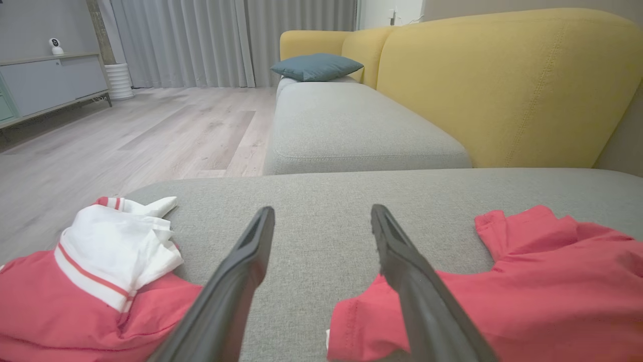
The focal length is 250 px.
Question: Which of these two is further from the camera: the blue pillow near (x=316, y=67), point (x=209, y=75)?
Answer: point (x=209, y=75)

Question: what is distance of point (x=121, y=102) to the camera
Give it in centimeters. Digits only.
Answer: 256.0

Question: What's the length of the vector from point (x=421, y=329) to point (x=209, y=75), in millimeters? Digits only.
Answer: 4002

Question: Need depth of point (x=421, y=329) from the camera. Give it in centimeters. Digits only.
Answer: 6.3

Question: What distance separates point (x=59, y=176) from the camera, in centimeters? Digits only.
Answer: 117.1

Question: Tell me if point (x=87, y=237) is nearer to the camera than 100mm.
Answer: no

